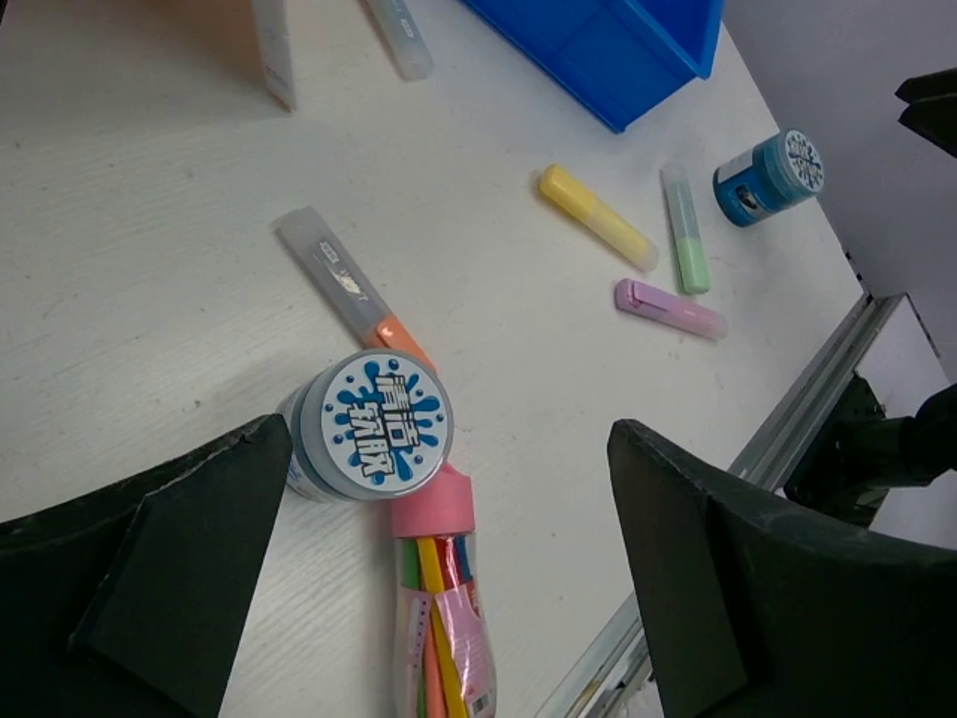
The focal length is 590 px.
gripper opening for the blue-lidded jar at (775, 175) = 60 mm
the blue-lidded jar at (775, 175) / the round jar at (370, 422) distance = 440 mm
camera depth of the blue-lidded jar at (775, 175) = 501 mm
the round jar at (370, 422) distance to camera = 245 mm
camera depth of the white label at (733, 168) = 535 mm
